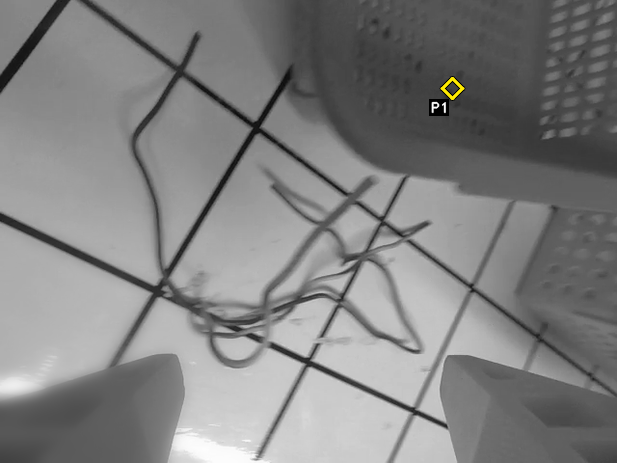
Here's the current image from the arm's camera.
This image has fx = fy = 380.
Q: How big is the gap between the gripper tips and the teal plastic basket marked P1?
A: about 23.4cm
